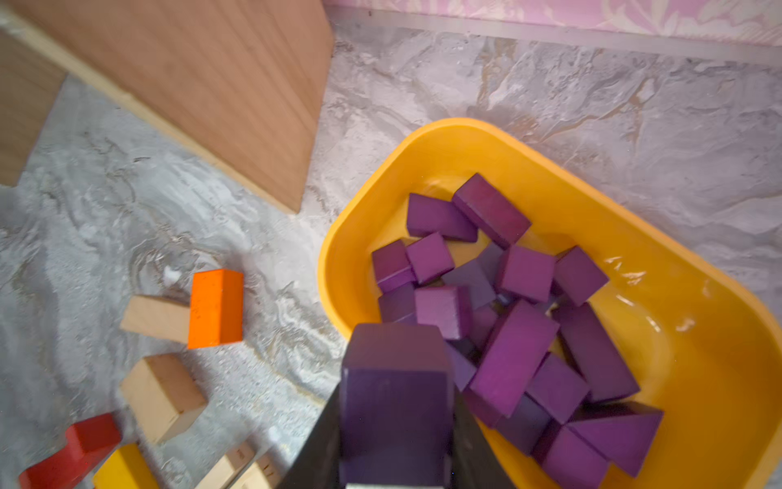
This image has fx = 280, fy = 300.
Move the end effector until it points at the dark purple brick @ [394, 380] — how far in each direction, sideways and vertical? Measure in inches.
=> 0.0 right, 1.0 up
Compute the lateral displacement of the yellow-orange storage bin @ [698, 380] from the center of the fingertips. Measure in inches.
=> 7.5 right
By how much should the gripper move forward to bring its tips level with the yellow-orange storage bin @ [698, 380]? Measure in inches. Leave out the unit.
=> 2.2
How far from the camera would you say the dark purple brick @ [394, 380] is? Measure in inches. Leave out the unit.
=> 2.8
